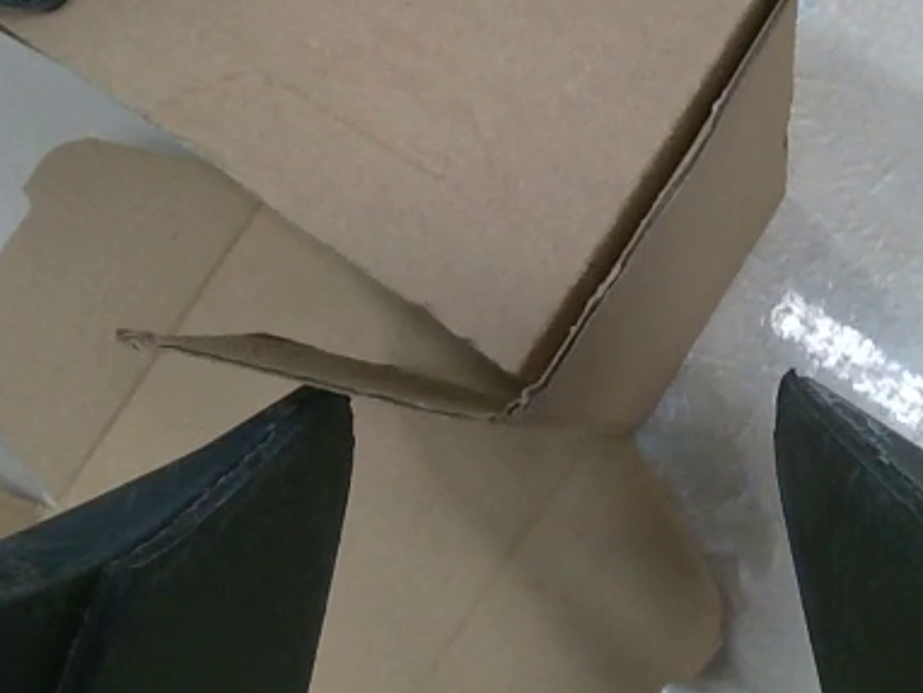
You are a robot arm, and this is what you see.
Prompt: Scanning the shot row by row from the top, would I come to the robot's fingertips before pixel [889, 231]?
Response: no

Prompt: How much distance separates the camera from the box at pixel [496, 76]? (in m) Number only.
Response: 0.118

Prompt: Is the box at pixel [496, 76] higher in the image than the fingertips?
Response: yes

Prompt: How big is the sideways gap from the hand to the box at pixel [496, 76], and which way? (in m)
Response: left by 0.007

